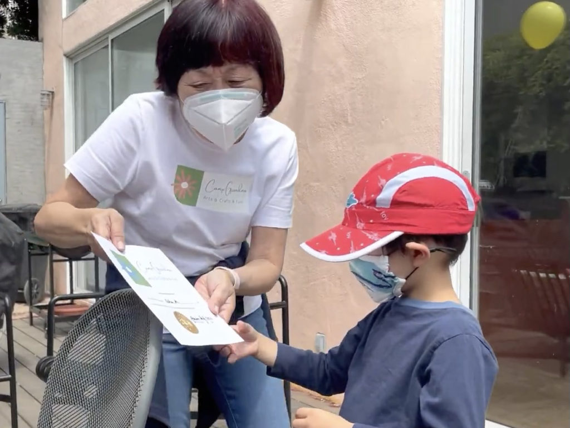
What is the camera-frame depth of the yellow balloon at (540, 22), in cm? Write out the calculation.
Edges: (542, 1), (542, 49)
Physical size across the view ≈ 20.1 cm
Apparent size = 49 - 1 = 48 px
Focal length ≈ 690 px
Depth = focal length × physical size / apparent size = 690 × 20.1 / 48 = 288.9 cm
